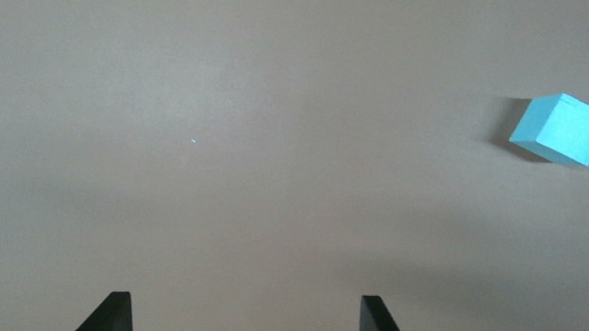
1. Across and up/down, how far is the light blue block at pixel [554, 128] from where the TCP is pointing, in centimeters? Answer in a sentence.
Getting the TCP in line with the light blue block at pixel [554, 128] takes 32 cm to the right and 8 cm up.
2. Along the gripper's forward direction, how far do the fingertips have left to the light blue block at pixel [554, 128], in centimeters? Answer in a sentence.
To be level with the light blue block at pixel [554, 128], the gripper must still advance 26 cm.
